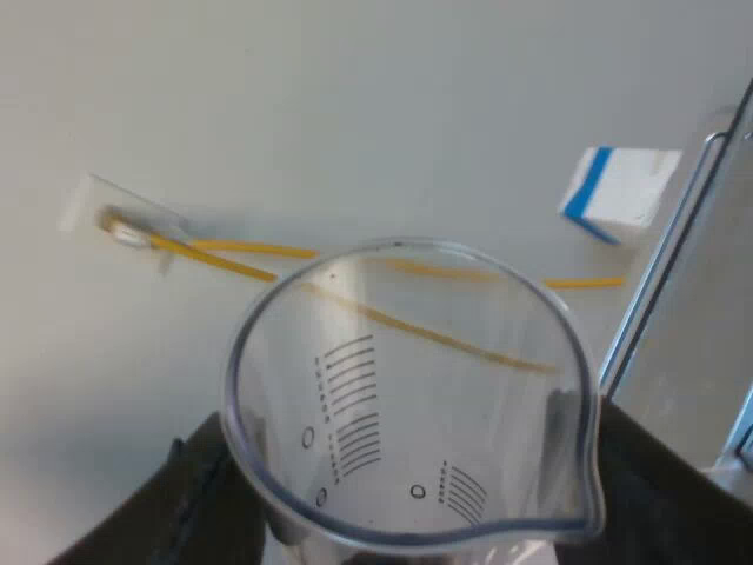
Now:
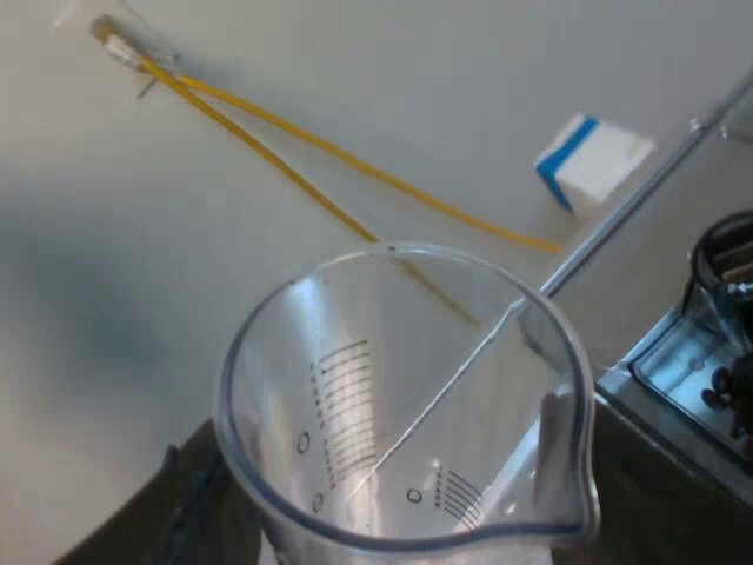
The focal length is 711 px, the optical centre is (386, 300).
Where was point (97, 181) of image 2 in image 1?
[142, 366]
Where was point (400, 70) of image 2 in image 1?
[399, 161]
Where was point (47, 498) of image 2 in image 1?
out of view
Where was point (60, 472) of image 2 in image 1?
out of view
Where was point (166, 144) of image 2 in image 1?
[197, 308]
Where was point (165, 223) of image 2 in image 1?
[218, 383]
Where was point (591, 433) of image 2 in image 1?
on the gripper
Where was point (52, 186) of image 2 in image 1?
[101, 384]
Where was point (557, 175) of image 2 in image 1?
[587, 213]
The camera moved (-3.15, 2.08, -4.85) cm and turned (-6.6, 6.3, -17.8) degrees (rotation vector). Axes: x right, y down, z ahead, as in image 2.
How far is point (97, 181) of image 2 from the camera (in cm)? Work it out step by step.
Same point in image 1: (142, 366)
Lens distortion: small
Without the rotation = (142, 366) rotated by (6.6, -6.3, 17.8) degrees = (55, 192)
Shift in x = 55 - 97 = -42 px
Pixels from centre = 55 - 386 = -331 px
Depth = (focal length * move right - pixels from centre * move ahead) / shift = (711 * (-3.15) - (-331) * (-4.85)) / (-42) = (-2239.65 - 1605.35) / (-42) = -3845 / (-42) = 91.5 cm
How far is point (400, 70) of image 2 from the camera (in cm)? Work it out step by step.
Same point in image 1: (399, 161)
Lens distortion: small
Without the rotation = (399, 161) rotated by (6.6, -6.3, 17.8) degrees = (377, 74)
Shift in x = 377 - 400 = -23 px
Pixels from centre = 377 - 386 = -9 px
Depth = (focal length * move right - pixels from centre * move ahead) / shift = (711 * (-3.15) - (-9) * (-4.85)) / (-23) = (-2239.65 - 43.65) / (-23) = -2283.3 / (-23) = 99.3 cm
